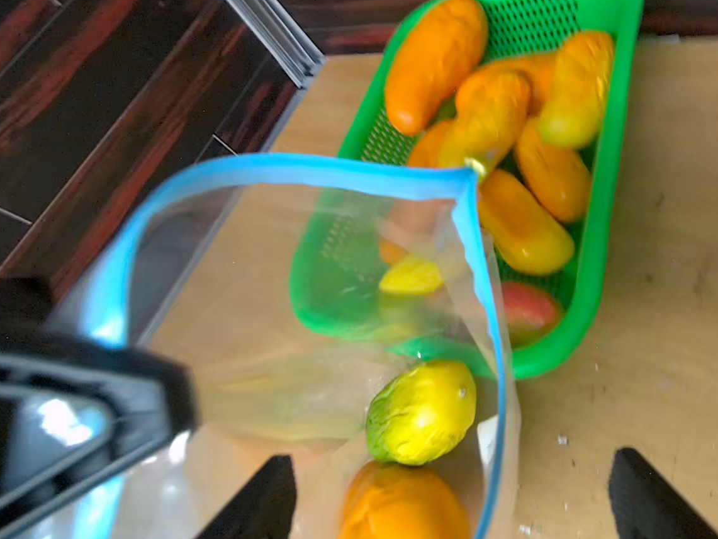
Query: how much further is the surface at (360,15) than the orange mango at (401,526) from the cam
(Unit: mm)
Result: 363 millimetres
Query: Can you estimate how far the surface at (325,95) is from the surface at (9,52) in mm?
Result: 370 millimetres
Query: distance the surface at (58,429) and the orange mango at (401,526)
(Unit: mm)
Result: 198 millimetres
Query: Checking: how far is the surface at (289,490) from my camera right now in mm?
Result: 103 millimetres
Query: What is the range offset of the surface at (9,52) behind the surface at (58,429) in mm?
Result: 452 millimetres
